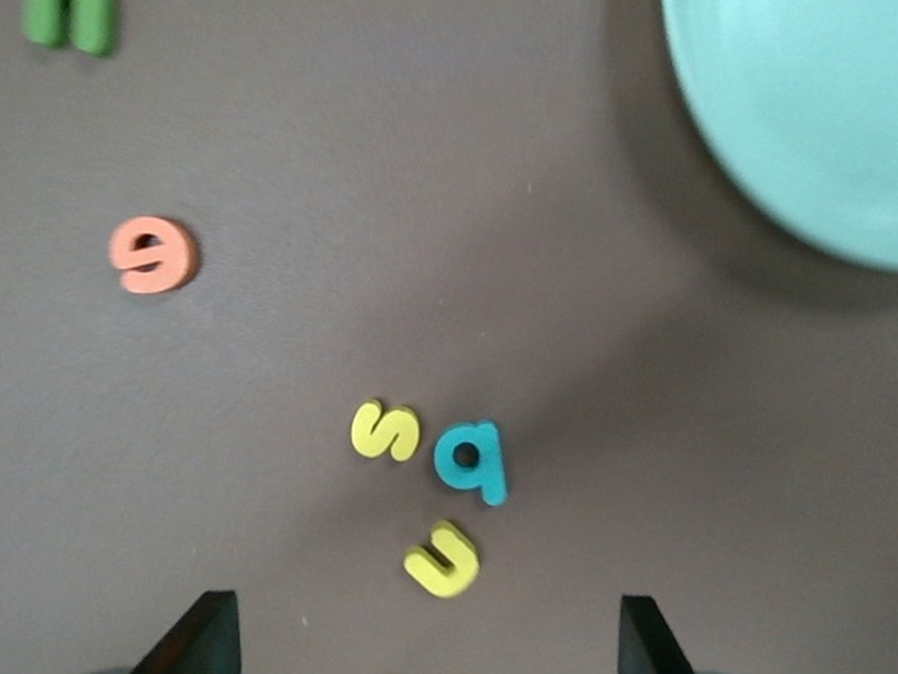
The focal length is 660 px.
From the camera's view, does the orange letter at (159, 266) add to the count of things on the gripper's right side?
No
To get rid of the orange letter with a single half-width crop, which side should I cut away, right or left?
Left
